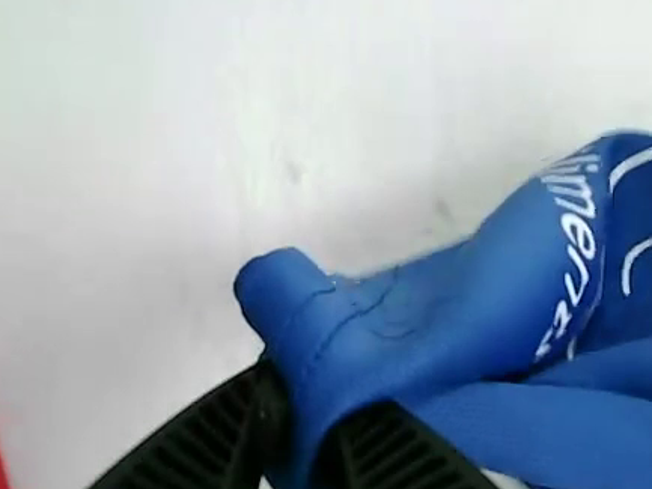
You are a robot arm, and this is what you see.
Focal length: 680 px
### What depth does the camera see the point at (395,83) at?
A: 294mm
B: 200mm
C: 136mm
A

### Can you estimate how far the point at (82,339) is from the point at (259,197)?
A: 46mm
B: 95mm
B

### From this vantage point, how far off is the point at (426,241)?
A: 269mm
B: 830mm
C: 473mm
D: 153mm
A

### Quick one: depth of the point at (175,256)?
A: 289mm
B: 601mm
C: 1248mm
A

### please estimate depth for the point at (271,211)
A: 149mm
B: 287mm
B

### Find the depth of the point at (259,197).
A: 290mm
B: 593mm
C: 1213mm
A

